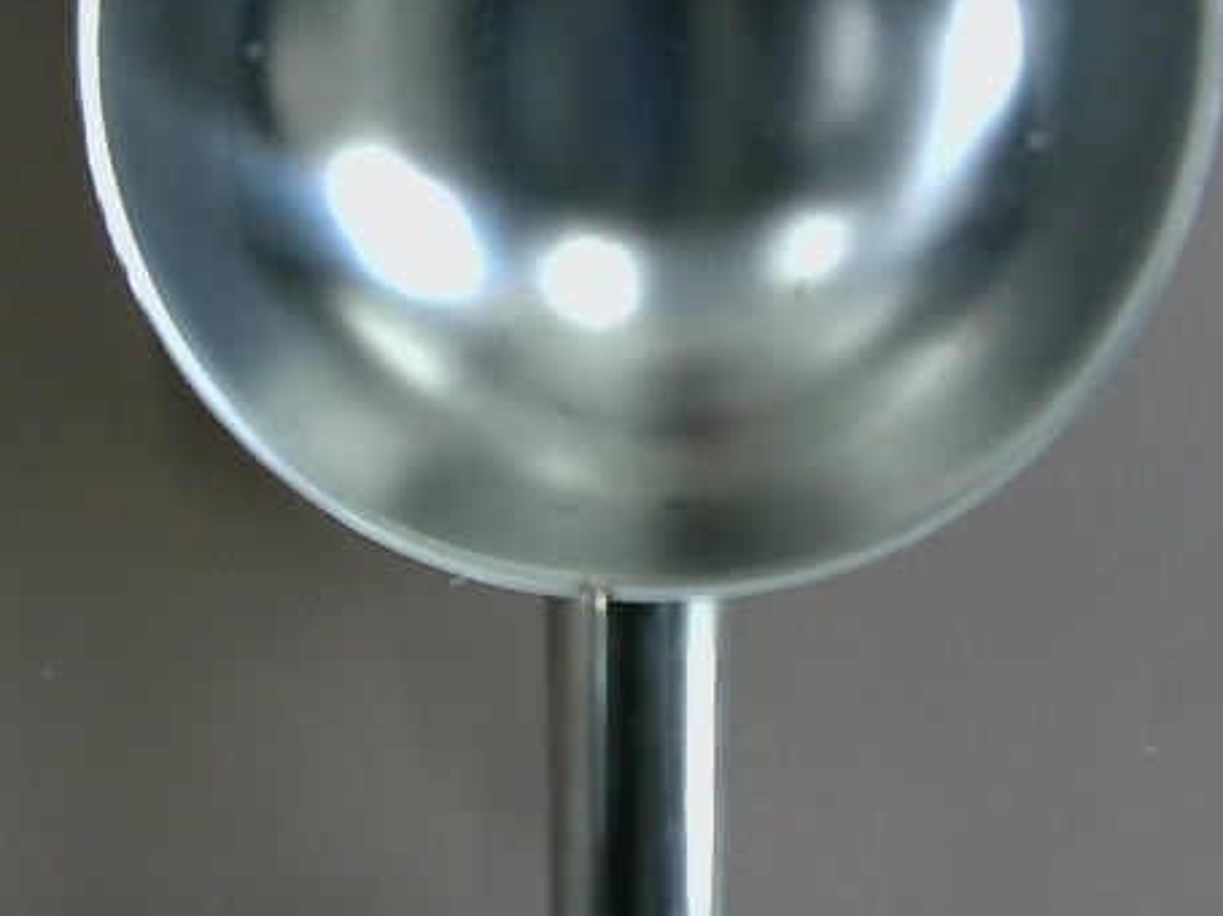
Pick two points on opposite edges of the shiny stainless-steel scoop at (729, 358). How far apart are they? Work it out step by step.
True size ≈ 9.3 cm
Endpoints: (176, 358), (1113, 358)
Size in the image = 1113 - 176 = 937 px
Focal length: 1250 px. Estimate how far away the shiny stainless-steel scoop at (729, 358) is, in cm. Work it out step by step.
Distance = focal length * true size / size in the image = 1250 * 9.3 / 937 = 12.4 cm
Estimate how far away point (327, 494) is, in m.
0.117
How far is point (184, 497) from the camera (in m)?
0.162
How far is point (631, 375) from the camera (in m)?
0.132
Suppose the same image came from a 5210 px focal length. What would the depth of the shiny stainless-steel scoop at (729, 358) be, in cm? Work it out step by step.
Distance = focal length * true size / size in the image = 5210 * 9.3 / 937 = 51.7 cm
